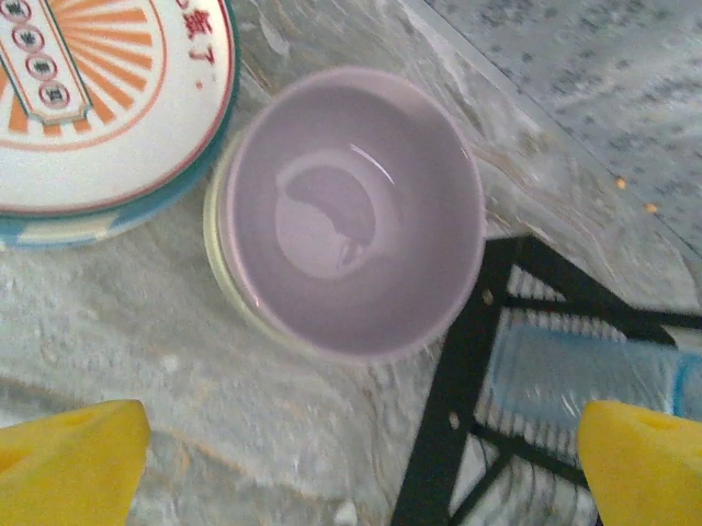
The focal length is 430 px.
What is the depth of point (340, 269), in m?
0.279
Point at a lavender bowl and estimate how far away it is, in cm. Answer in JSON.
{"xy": [352, 203], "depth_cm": 27.6}
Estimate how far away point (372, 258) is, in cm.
28.4
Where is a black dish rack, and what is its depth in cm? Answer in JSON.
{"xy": [530, 484], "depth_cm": 43.5}
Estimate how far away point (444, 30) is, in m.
0.403
